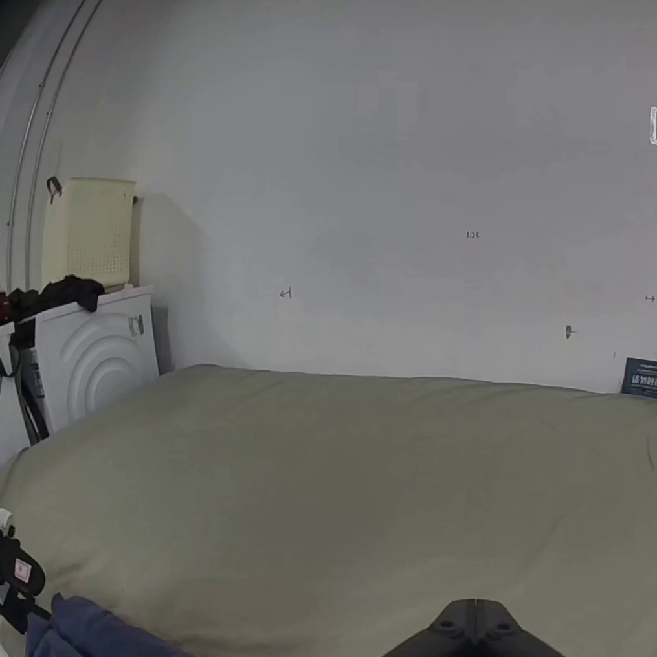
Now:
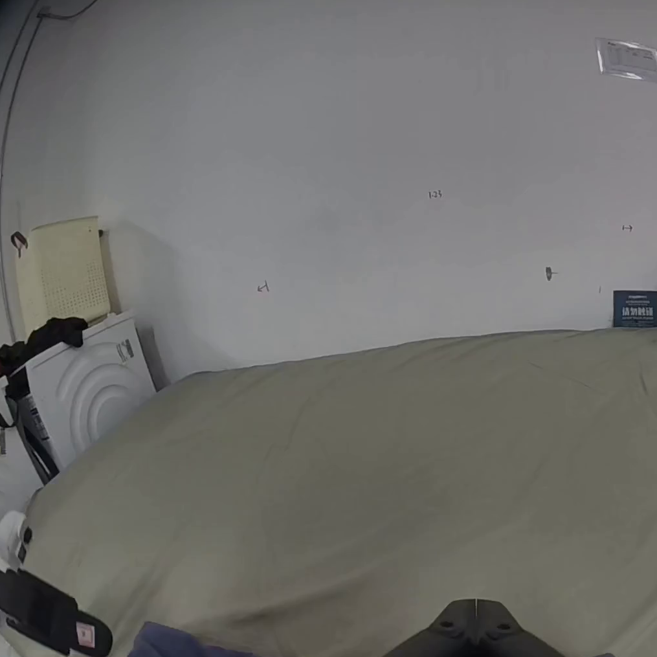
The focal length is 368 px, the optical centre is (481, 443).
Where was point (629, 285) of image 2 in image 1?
[643, 355]
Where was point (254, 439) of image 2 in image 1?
[261, 450]
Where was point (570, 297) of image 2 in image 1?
[585, 358]
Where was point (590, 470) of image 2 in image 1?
[597, 540]
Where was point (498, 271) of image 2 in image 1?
[520, 322]
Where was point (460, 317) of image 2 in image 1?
[475, 360]
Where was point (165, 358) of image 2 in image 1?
[174, 342]
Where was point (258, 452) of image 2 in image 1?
[264, 466]
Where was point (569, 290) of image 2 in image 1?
[585, 351]
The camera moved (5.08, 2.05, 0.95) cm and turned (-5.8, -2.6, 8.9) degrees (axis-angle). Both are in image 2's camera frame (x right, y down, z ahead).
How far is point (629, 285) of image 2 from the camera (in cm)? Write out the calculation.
Same point in image 1: (643, 355)
Lens distortion: too large to triangulate
Depth by eye ≈ 109.2 cm
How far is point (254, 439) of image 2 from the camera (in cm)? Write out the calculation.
Same point in image 1: (261, 450)
Lens distortion: too large to triangulate
Depth by eye ≈ 60.4 cm
